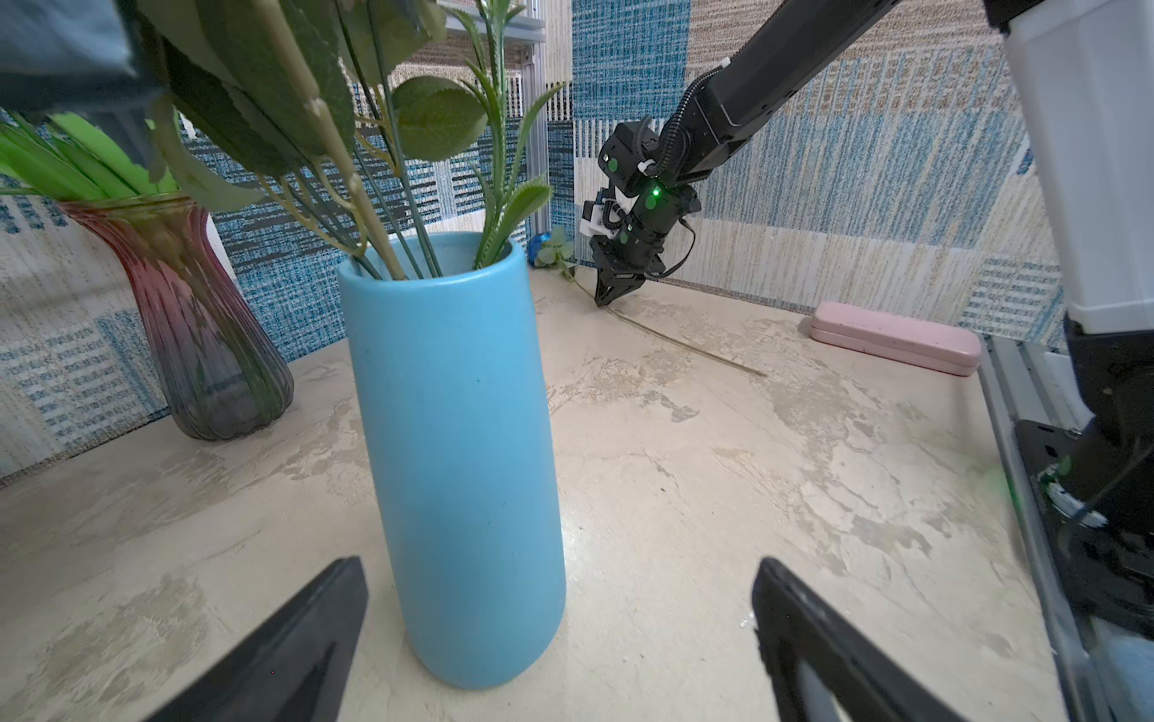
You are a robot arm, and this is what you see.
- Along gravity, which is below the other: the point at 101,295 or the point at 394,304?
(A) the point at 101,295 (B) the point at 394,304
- A
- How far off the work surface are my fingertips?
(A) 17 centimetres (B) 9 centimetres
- A
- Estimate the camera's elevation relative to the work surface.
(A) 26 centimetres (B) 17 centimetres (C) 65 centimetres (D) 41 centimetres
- A
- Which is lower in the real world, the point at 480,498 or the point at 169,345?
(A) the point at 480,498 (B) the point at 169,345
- B
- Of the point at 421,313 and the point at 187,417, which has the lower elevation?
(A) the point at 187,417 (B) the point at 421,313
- A
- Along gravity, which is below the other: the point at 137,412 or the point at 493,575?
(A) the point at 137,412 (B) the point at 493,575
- A
